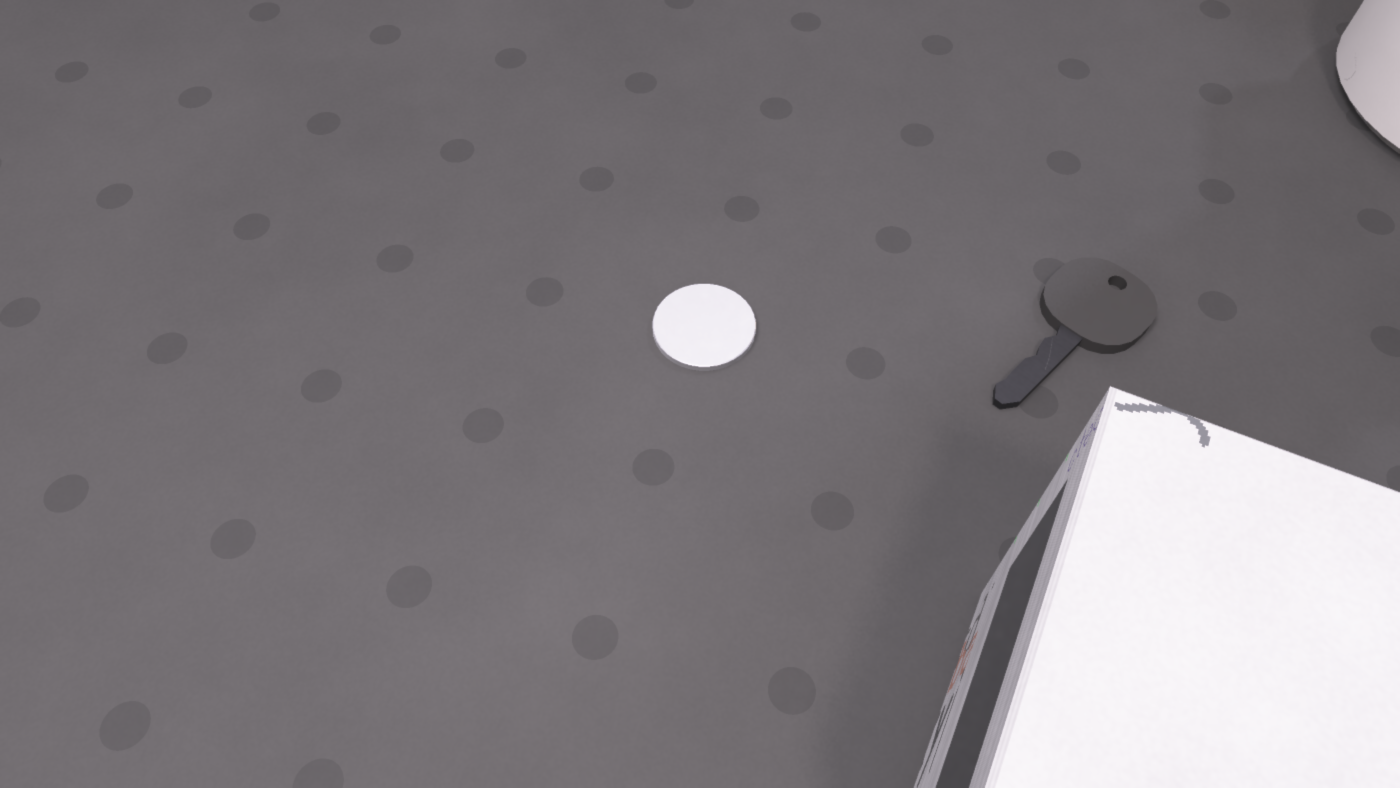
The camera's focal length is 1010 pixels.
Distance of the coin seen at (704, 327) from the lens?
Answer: 21.1 cm.
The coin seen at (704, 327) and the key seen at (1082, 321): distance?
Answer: 7.9 cm.
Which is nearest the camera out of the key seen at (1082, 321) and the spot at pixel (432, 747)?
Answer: The spot at pixel (432, 747).
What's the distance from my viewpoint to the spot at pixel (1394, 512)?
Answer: 11.5 cm.
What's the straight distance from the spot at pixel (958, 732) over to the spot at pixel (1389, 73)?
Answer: 20.1 cm.
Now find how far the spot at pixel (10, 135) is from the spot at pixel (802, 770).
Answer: 23.6 cm.
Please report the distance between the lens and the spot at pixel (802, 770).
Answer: 16.5 cm.
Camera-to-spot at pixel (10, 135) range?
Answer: 24.5 cm.
